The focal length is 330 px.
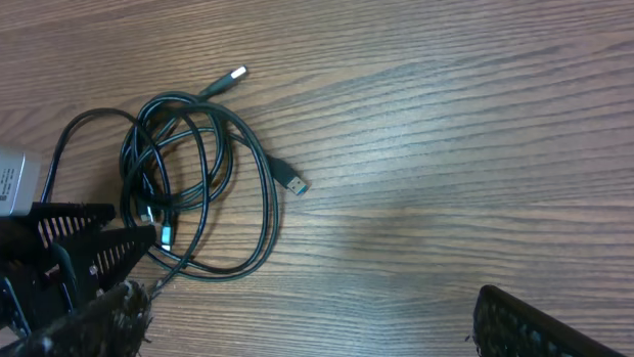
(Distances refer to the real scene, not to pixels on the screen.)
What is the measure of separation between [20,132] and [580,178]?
1.749 ft

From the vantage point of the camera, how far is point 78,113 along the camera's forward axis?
1.124 feet

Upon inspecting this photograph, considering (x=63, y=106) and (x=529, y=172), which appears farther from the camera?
(x=63, y=106)

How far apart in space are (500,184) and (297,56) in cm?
20.0

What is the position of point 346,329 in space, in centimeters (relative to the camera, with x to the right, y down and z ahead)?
(2.5, 12.8, 28.0)

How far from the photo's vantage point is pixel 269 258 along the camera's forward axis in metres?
0.295

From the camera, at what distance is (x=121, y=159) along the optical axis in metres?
0.319

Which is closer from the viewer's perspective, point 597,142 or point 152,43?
point 597,142

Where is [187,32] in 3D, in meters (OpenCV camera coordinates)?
(-0.124, -0.141, 0.318)

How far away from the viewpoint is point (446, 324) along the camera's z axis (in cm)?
26.3

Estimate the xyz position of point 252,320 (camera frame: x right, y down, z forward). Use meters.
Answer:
(-0.058, 0.128, 0.297)

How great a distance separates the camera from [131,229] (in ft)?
0.850

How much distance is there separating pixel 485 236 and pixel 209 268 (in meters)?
0.239

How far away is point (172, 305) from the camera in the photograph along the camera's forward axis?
31.4 centimetres

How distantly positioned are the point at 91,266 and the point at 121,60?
214mm

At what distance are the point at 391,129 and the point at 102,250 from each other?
0.236 meters

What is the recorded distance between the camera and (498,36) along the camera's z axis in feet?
0.853

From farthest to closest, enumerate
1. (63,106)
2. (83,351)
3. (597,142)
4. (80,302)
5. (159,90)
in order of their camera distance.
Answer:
(63,106) → (159,90) → (597,142) → (80,302) → (83,351)

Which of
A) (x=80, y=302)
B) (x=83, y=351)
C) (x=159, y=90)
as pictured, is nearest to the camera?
(x=83, y=351)

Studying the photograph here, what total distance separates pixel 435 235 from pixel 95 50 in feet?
1.236

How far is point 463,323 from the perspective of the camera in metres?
0.260

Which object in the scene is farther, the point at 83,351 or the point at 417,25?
the point at 417,25

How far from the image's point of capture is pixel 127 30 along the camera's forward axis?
1.091 ft
